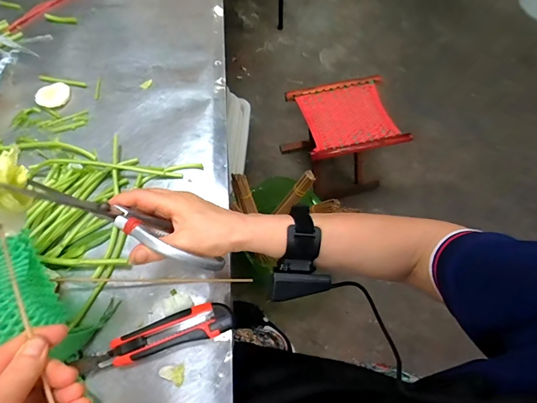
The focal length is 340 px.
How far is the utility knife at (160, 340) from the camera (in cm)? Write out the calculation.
Edges: (71, 364), (232, 312)
True size parallel to the image plane ≈ 19.8 cm
Apparent size = √((232 − 71)² + (364 − 312)²) = 169 px
Depth = focal length × true size / apparent size = 340 × 19.8 / 169 = 39.8 cm
